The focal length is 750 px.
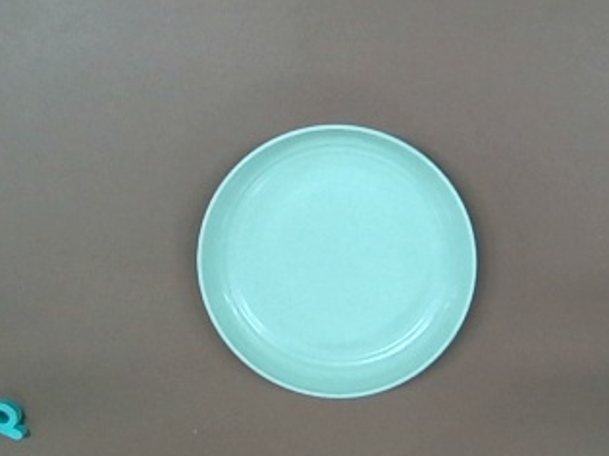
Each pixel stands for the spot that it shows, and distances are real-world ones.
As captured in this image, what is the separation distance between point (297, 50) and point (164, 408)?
0.959ft

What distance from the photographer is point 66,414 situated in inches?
23.82

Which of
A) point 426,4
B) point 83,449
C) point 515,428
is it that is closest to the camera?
point 426,4

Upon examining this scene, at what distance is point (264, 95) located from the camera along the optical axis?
0.546 m

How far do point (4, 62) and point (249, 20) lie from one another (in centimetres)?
18.2

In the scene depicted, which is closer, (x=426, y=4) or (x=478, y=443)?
(x=426, y=4)

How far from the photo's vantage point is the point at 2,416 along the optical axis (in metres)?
0.610

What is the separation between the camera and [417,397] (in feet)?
1.853

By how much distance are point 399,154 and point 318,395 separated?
18.6 cm

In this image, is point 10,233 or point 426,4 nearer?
point 426,4

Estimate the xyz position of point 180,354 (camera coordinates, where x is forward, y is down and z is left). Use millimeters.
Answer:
(585, 98, 94)

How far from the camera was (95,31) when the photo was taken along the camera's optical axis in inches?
21.88

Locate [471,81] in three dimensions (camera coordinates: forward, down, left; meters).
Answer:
(0.525, -0.105, -0.120)

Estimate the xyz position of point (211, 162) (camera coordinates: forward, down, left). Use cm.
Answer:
(55.9, -4.8, 6.7)

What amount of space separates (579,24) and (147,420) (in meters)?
0.440

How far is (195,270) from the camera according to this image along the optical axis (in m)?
0.573

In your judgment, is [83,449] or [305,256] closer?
[305,256]

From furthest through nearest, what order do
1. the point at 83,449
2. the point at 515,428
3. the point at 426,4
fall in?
the point at 83,449 > the point at 515,428 > the point at 426,4

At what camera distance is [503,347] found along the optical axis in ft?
1.805

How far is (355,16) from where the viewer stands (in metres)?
0.529

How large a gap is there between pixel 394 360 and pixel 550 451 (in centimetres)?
14.4

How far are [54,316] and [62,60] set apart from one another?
0.192m

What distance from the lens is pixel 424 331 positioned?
545 mm
